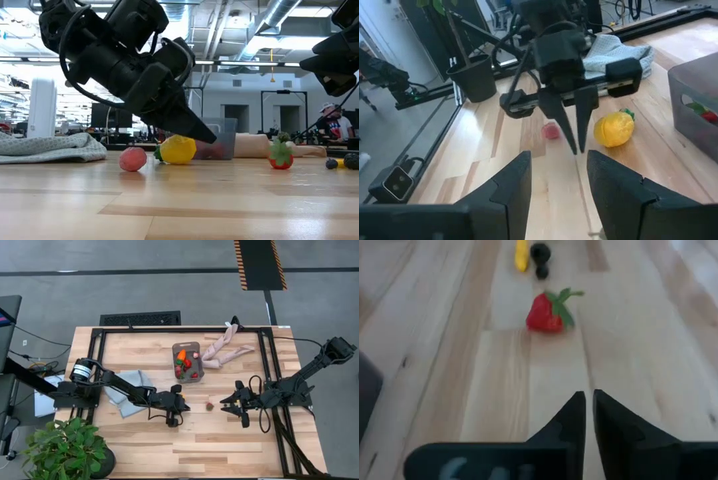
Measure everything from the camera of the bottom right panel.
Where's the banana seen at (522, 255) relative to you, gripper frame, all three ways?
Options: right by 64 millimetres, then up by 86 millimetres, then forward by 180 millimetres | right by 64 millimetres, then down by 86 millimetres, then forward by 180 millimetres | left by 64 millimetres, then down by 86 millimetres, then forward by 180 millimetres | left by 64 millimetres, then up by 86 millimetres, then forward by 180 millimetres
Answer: left by 64 millimetres, then up by 86 millimetres, then forward by 180 millimetres
